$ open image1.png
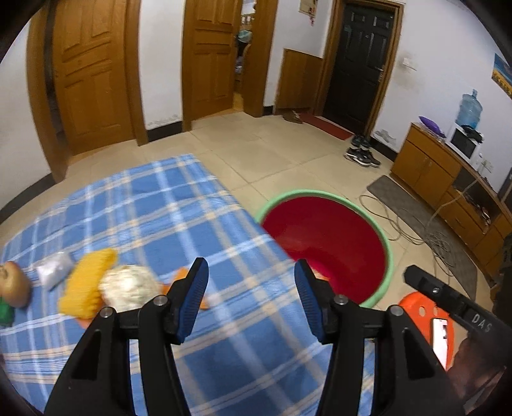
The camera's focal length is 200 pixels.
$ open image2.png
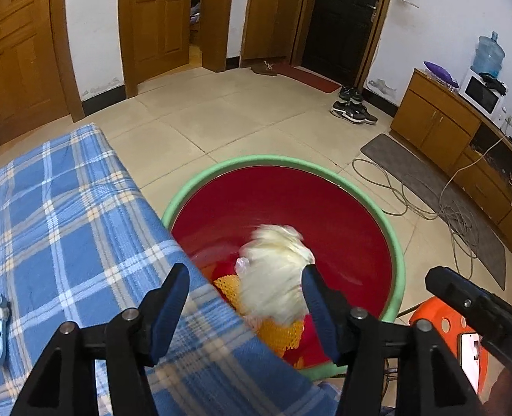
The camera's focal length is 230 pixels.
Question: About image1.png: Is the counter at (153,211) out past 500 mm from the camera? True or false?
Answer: false

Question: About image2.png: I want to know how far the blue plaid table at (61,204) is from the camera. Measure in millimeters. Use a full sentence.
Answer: Seen from the camera, the blue plaid table at (61,204) lies at a depth of 175 mm.

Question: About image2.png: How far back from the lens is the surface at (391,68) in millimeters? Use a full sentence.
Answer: In camera coordinates, the surface at (391,68) has a depth of 1611 mm.

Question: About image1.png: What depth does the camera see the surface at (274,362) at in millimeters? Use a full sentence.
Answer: The camera sees the surface at (274,362) at a depth of 153 mm.

